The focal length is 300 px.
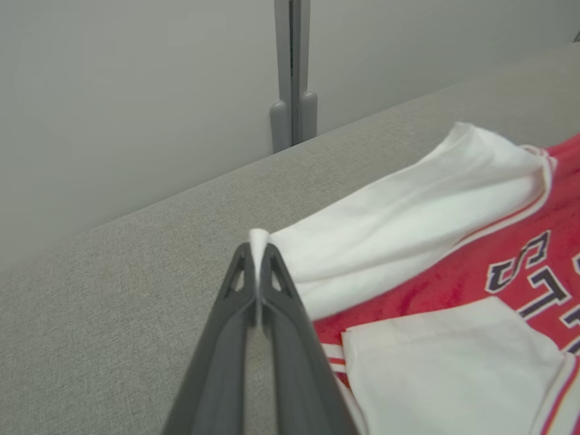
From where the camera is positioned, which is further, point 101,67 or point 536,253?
point 101,67

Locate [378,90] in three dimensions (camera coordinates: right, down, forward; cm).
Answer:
(21.3, -30.6, 74.5)

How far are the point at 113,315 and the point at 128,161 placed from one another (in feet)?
1.37

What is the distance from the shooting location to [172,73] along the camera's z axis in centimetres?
49.0

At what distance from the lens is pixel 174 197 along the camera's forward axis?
32.2 centimetres

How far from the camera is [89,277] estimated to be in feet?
0.84

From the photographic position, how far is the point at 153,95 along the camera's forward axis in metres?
0.50

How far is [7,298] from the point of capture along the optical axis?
0.825 ft

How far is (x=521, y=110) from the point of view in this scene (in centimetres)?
37.9

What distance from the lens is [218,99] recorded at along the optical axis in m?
0.56

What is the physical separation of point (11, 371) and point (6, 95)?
404 millimetres

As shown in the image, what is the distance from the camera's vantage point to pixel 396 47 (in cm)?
67.7

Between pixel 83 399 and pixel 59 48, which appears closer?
pixel 83 399

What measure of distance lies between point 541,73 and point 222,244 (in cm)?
52.0

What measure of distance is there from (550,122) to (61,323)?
0.55 m

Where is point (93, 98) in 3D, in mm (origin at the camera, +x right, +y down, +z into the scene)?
(-316, -194, 454)

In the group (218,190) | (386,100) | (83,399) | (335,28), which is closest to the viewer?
(83,399)
